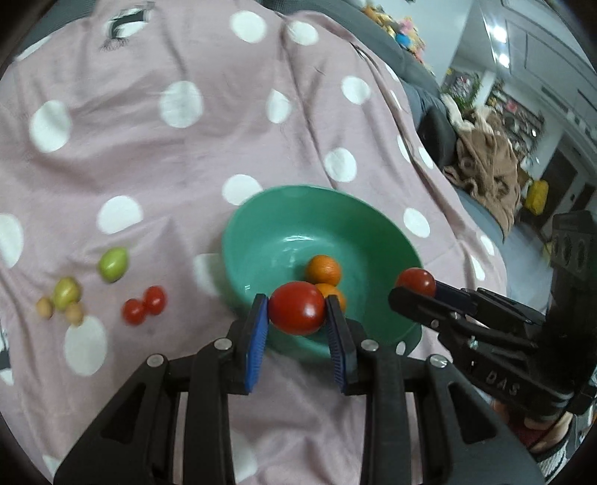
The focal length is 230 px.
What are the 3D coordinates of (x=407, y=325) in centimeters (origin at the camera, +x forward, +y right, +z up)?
(17.5, 9.4, -7.2)

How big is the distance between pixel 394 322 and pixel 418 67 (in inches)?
50.26

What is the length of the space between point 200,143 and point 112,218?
0.574 feet

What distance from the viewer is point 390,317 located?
0.735ft

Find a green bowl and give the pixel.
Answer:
(261, 231)

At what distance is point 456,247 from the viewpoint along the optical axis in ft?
1.328

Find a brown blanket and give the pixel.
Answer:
[489, 164]

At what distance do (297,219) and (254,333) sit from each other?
0.224 metres

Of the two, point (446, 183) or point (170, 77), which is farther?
point (446, 183)

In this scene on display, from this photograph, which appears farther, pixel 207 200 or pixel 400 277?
pixel 207 200

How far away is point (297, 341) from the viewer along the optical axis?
14.1cm

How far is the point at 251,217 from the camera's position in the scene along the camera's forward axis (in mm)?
240

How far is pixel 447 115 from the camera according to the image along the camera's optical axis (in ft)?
3.134

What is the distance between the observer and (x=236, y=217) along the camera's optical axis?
8.14 inches

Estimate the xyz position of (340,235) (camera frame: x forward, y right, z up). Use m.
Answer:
(0.316, 0.058, 0.011)

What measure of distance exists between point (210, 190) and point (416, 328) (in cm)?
33.9

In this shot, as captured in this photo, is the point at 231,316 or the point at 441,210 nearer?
the point at 231,316

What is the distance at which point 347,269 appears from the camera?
0.300 metres

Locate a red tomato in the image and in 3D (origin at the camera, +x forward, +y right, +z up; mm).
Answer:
(297, 312), at (105, -1, -33)

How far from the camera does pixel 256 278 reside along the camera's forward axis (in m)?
0.252
